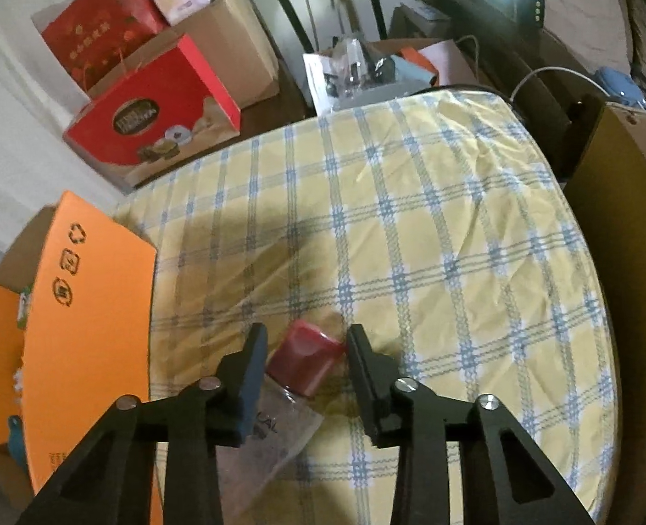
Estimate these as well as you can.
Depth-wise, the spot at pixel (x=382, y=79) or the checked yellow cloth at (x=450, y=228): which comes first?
the checked yellow cloth at (x=450, y=228)
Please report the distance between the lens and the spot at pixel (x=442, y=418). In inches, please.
2.5 inches
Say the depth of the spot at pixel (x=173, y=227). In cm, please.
19.9 centimetres
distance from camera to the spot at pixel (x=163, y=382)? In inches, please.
5.9 inches
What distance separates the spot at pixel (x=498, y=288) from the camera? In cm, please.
12.4 centimetres
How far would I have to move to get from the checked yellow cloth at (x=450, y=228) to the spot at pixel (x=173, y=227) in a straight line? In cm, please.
19.6 centimetres
